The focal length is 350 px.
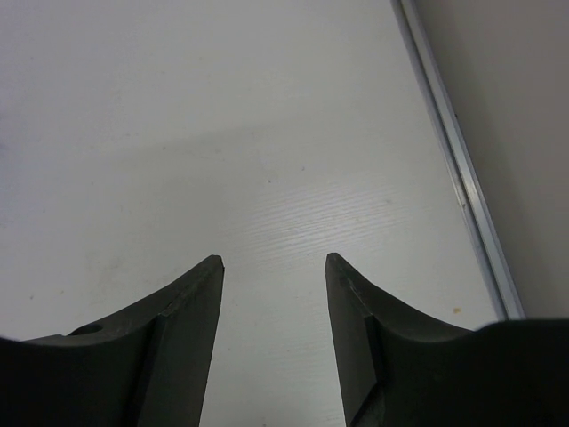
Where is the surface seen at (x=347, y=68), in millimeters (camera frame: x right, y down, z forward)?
(68, -166, 392)

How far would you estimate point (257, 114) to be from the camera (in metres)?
0.387

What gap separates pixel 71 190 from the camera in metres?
0.383

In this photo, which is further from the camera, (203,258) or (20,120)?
(20,120)

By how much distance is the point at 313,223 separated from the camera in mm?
352

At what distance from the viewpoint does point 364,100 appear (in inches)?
14.98

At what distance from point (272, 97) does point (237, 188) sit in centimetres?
11.1

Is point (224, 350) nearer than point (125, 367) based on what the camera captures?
No

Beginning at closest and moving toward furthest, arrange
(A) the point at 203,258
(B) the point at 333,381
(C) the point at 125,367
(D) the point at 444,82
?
(C) the point at 125,367 < (B) the point at 333,381 < (A) the point at 203,258 < (D) the point at 444,82

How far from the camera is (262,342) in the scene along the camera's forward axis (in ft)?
1.079

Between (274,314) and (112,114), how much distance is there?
0.291 meters

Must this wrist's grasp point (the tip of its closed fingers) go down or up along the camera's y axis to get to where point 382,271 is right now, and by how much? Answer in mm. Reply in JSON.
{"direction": "down", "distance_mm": 34}

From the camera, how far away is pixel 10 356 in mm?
41

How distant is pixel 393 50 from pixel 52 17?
0.429 meters

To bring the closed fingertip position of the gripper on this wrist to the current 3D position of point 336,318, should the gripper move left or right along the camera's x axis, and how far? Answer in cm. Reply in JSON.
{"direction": "right", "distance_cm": 2.3}

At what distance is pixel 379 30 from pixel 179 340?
41.7cm

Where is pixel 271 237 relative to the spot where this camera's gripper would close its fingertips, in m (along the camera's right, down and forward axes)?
(-0.009, 0.003, 0.203)

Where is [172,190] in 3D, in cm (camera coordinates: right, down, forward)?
(-12.1, -2.7, 37.3)

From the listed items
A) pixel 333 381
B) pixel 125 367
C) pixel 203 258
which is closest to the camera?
pixel 125 367

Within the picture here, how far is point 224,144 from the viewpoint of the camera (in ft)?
1.251

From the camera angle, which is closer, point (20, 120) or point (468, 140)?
point (468, 140)

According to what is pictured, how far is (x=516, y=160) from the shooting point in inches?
12.90

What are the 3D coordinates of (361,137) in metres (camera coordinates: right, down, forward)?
(0.079, -0.083, 0.371)

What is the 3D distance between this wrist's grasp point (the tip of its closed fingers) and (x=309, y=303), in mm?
198

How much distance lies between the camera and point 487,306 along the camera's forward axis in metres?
0.322

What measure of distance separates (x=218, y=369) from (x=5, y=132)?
0.368 metres

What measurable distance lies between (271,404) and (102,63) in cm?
42.5
